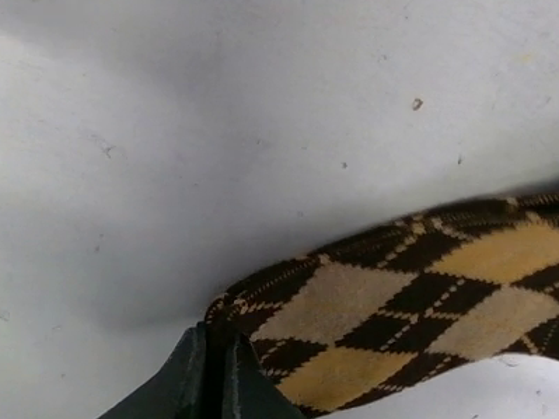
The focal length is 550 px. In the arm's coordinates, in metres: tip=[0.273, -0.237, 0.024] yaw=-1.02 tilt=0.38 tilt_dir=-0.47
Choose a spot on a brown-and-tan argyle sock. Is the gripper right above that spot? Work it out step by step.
Brown-and-tan argyle sock: pixel (436, 290)
Going straight down, the gripper lands at: (207, 307)
Error right in the image ~ 0.071 m
Error up in the image ~ -0.004 m
Image right, in the arm's axes = (cos(yaw), sin(yaw)) = (cos(-1.02), sin(-1.02)) = (0.523, -0.852)
Image up, in the arm's axes = (-sin(yaw), cos(yaw)) = (0.852, 0.523)
Move = error right * image right + error up * image up = 0.071 * (0.523, -0.852) + (-0.004) * (0.852, 0.523) = (0.034, -0.063) m
Target = tip + move = (0.273, -0.237) + (0.034, -0.063) = (0.307, -0.300) m
Distance to move = sqrt(0.034**2 + (-0.063)**2) = 0.072 m
Lined up (within 0.02 m)? 0.072 >= 0.02, so no
